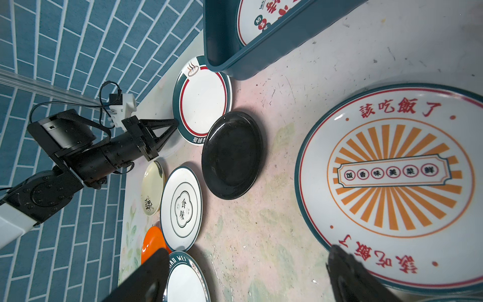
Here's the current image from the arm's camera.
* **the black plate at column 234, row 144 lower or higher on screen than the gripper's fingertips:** higher
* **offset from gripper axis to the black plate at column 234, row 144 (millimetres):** left: 17, down: 37
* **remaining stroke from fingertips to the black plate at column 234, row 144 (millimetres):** 239
